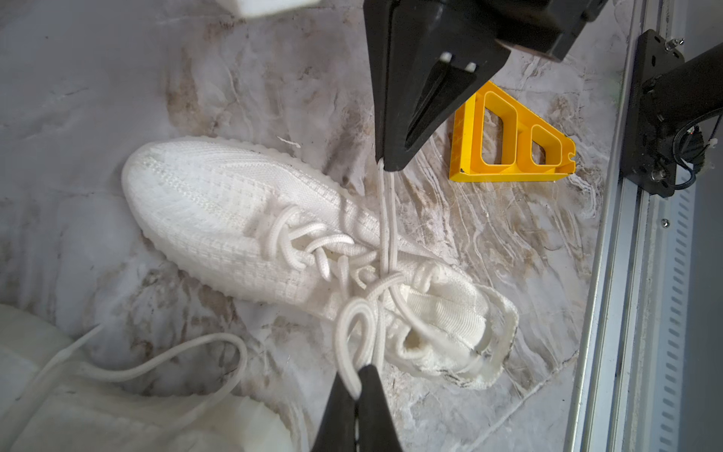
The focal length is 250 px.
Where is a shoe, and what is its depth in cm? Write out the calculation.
Position in the image: (264, 229)
Endpoints: (146, 145), (511, 345)
Span in the image = √((511 - 146)² + (345 - 145)²) = 416 px
Real span ≈ 22.4 cm
Distance = focal length × real span / span in the image = 250 × 22.4 / 416 = 13.5 cm
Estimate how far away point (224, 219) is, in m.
0.140
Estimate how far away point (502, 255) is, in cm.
22.7
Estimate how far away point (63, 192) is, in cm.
15.1
